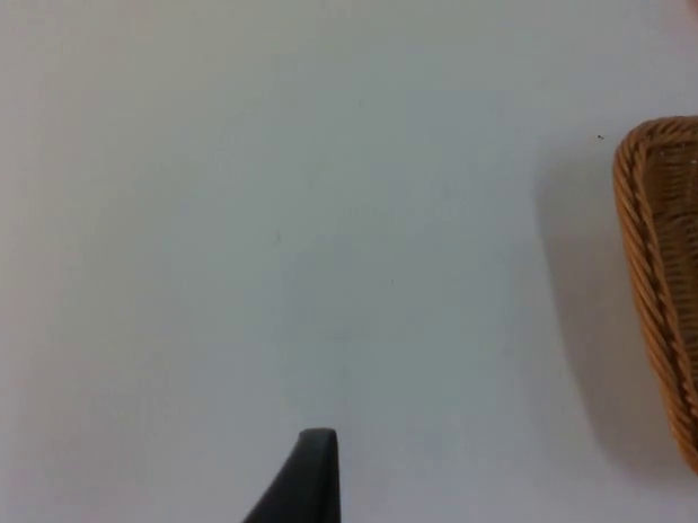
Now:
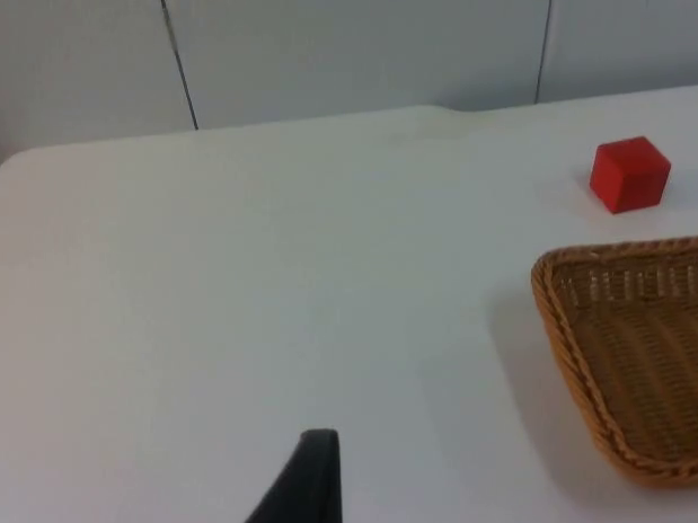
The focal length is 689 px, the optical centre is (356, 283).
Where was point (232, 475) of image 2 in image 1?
[193, 407]
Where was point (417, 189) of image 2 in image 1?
out of view
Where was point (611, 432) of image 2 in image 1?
[696, 421]
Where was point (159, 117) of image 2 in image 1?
out of view
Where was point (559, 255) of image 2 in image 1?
[658, 131]
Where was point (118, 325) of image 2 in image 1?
[37, 172]
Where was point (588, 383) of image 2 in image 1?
[673, 344]
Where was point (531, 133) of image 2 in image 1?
out of view
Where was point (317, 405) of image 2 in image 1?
[303, 313]
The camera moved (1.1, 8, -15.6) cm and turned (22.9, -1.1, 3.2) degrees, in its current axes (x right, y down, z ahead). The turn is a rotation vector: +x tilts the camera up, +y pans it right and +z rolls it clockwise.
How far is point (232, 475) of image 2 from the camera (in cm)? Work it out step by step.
In image 1: (193, 407)
Lens distortion: small
With the camera's turn undone = (193, 407) rotated by (-22.9, 1.1, -3.2) degrees = (197, 742)
Disparity in y = 742 - 475 = 267 px
Pixels from centre = 742 - 283 = 459 px
Depth = (focal length * move down - pixels from centre * move ahead) / disparity = (689 * 8 - 459 * (-15.6)) / 267 = (5512 - (-7160.4)) / 267 = 12672.4 / 267 = 47.5 cm
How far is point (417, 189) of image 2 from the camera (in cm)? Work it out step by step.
In image 1: out of view, so can't triangulate
Depth by eye ~ 69.8 cm
